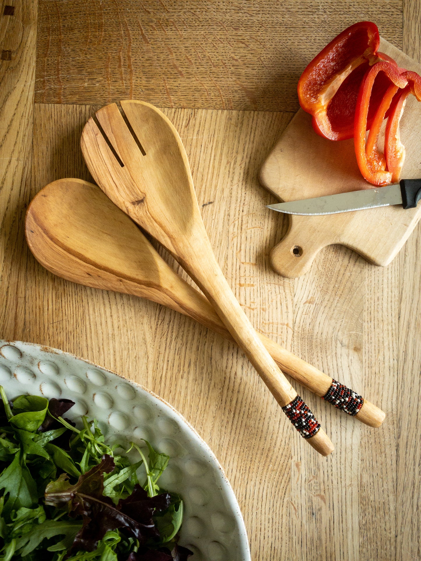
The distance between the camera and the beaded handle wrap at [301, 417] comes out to 370 millimetres.
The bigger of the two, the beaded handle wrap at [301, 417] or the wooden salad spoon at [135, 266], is the wooden salad spoon.
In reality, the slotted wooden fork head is 68 millimetres wide.
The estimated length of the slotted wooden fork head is 118 millimetres.
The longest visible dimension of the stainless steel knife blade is 98 millimetres.
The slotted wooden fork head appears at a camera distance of 401 millimetres.
